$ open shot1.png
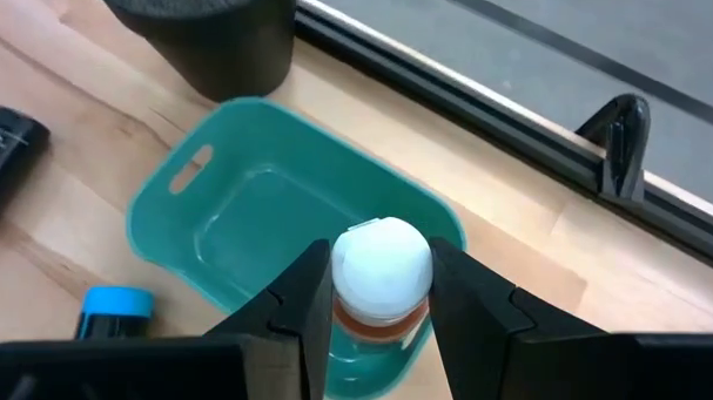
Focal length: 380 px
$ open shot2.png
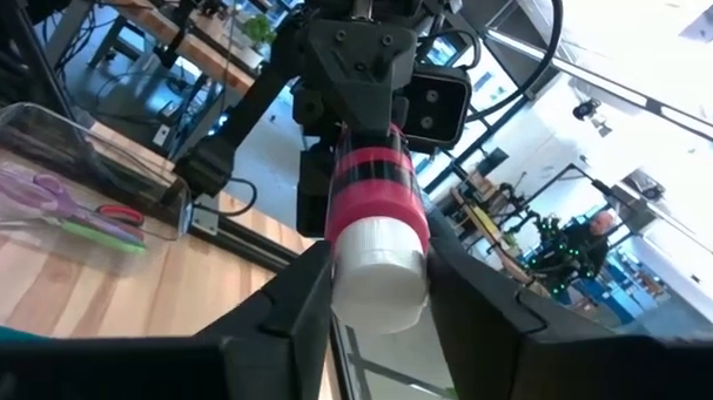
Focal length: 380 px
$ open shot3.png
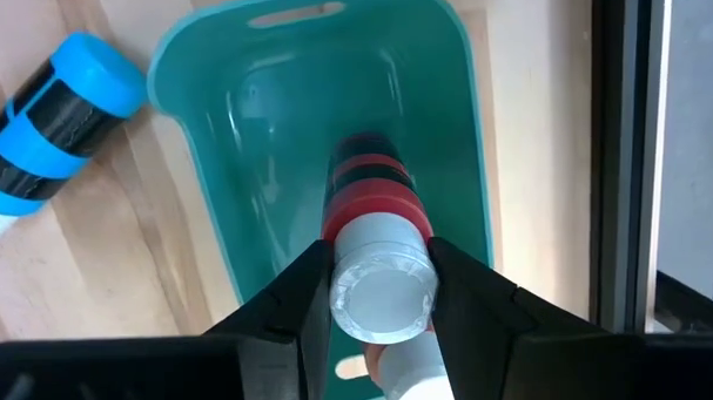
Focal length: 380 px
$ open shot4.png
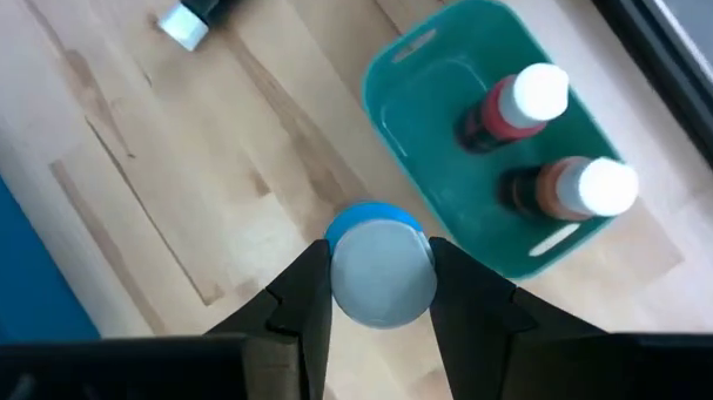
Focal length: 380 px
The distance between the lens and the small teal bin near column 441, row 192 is 0.28 metres.
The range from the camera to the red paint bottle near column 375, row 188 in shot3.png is 0.11 metres.
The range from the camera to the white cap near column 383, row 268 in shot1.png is 0.10 metres.
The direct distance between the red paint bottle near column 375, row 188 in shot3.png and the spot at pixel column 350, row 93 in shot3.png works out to 0.08 metres.
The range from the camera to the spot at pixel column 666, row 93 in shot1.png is 1.39 metres.
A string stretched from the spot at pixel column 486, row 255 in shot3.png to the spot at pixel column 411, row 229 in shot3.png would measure 0.06 metres.
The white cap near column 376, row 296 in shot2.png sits 0.10 metres from the camera.
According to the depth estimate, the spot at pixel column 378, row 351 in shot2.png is 2.50 metres from the camera.
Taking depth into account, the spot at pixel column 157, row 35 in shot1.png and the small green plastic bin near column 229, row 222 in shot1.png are 0.11 metres apart.
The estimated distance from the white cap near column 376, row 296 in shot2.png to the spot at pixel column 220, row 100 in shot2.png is 1.62 metres.
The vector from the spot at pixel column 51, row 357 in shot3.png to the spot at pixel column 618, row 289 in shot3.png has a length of 0.25 metres.
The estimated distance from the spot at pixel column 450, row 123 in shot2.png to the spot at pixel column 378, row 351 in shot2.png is 2.47 metres.
